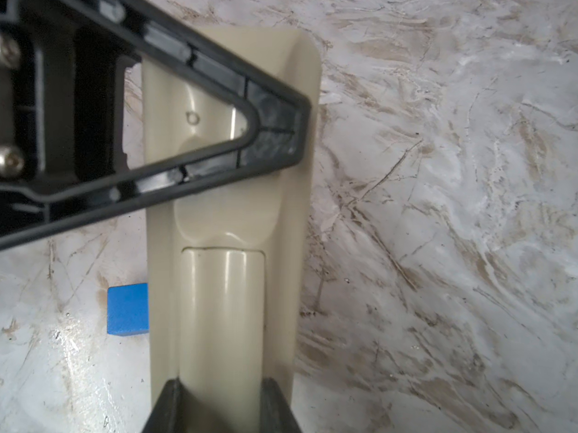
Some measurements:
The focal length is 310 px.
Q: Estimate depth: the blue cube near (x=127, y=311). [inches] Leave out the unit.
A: 7.7
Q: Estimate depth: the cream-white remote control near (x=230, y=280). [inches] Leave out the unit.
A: 3.3
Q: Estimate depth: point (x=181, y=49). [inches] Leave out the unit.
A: 2.6
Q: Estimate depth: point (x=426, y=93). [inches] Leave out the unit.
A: 14.3
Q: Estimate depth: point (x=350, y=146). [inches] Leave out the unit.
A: 12.5
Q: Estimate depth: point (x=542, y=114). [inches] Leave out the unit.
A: 14.9
